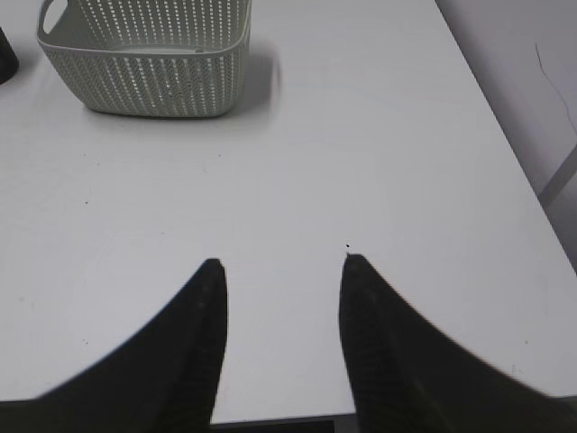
Operator: Which ways, and how much each, should the gripper shift so its fingertips land on the basket at (135, 58)? Use a full sentence.
Robot: In the tool frame, the basket at (135, 58) is offset from the fingertips by 0.133 m left, 0.022 m up and 0.332 m forward.
